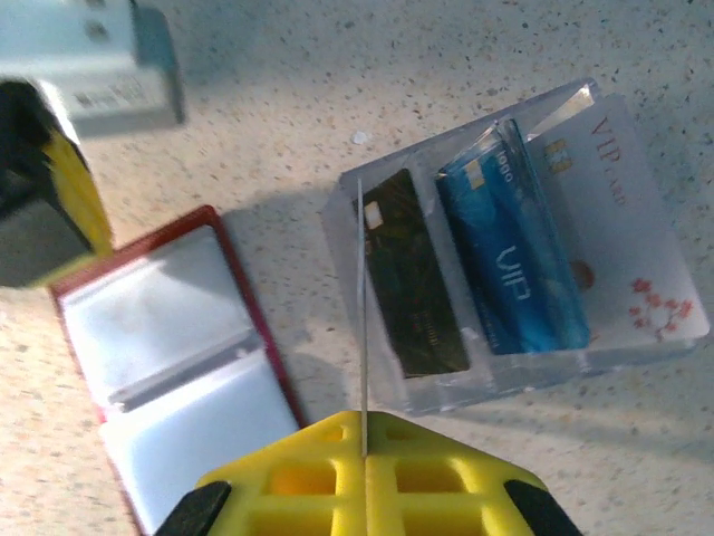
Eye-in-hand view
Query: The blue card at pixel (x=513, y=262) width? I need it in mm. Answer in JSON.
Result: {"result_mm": 39}
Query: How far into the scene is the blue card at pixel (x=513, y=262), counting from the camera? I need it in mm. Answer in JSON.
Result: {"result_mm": 164}
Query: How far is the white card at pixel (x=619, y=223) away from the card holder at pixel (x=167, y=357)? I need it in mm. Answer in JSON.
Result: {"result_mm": 210}
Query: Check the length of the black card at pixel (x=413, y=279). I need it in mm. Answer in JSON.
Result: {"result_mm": 83}
